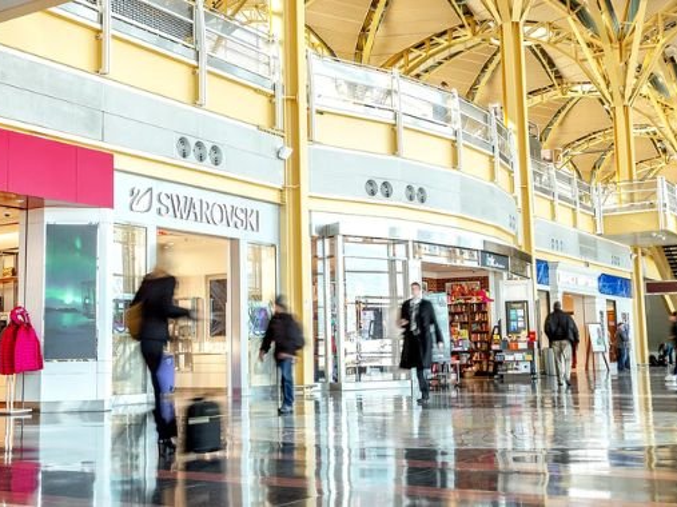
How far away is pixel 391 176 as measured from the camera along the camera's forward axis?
677 inches

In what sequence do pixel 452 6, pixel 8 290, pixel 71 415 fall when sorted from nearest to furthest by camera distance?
pixel 71 415 → pixel 8 290 → pixel 452 6

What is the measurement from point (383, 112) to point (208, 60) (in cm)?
418

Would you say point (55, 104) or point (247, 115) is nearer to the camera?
point (55, 104)

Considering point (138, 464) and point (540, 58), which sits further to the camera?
point (540, 58)

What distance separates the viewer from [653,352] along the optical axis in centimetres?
4018

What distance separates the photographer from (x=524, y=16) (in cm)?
2400

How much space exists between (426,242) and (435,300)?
4.55ft

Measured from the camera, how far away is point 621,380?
61.5 feet

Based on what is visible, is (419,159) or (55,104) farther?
(419,159)

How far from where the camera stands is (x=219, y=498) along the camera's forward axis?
176 inches

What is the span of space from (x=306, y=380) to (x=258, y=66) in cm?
549

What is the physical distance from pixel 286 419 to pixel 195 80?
6.43 meters

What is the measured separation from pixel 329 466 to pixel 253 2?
79.9ft

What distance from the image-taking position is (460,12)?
3382 centimetres

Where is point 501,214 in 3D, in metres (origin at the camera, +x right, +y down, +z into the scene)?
(3.78, -0.91, 20.44)

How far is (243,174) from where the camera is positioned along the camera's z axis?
1474 centimetres

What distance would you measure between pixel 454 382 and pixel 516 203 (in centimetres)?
537

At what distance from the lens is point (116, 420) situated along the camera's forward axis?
1017cm

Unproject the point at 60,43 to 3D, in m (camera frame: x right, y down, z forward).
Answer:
(-3.65, -2.76, 11.70)

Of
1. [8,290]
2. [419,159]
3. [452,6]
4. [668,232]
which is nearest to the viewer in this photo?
[8,290]

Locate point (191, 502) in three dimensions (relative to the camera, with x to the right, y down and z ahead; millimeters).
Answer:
(-721, 1223, 4363)

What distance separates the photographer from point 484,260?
19.0 meters
